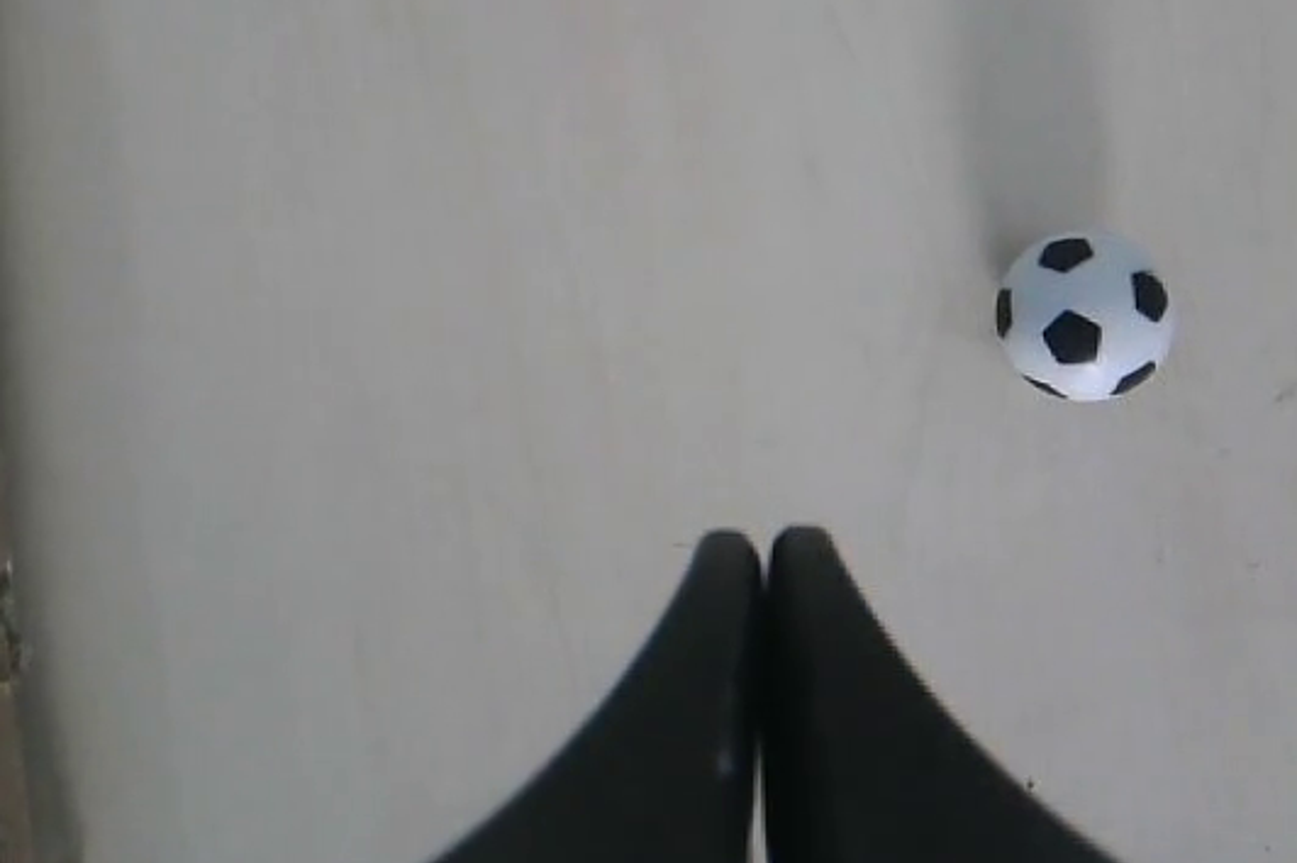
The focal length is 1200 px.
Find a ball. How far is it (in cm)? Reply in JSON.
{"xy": [1086, 315], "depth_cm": 23.6}
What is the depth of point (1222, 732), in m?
0.28
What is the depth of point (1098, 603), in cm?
27.0
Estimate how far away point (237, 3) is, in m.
0.24
